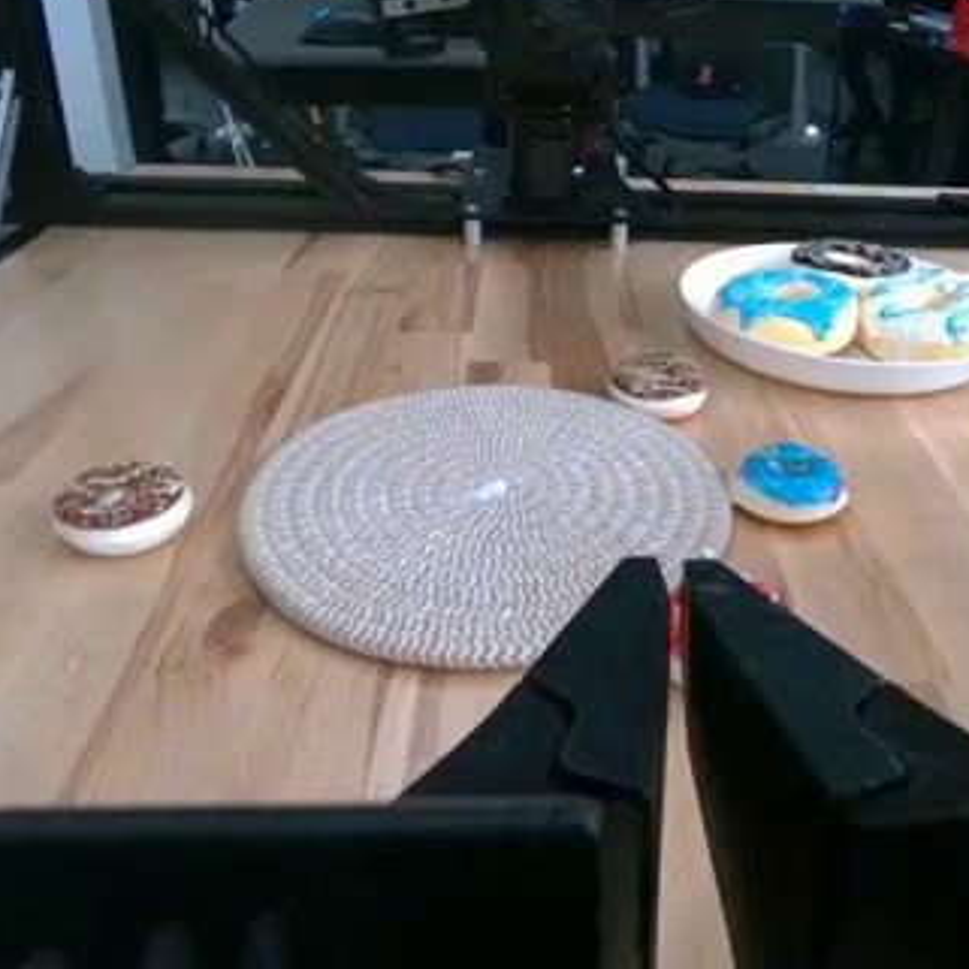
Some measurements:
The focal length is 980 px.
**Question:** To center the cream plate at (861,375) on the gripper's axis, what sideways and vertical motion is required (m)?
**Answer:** 0.13 m to the right; 0.10 m down.

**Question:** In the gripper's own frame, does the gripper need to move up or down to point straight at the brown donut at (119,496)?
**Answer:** Down.

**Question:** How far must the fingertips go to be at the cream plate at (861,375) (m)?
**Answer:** 0.42 m.

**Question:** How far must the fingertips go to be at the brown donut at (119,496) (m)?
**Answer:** 0.32 m.

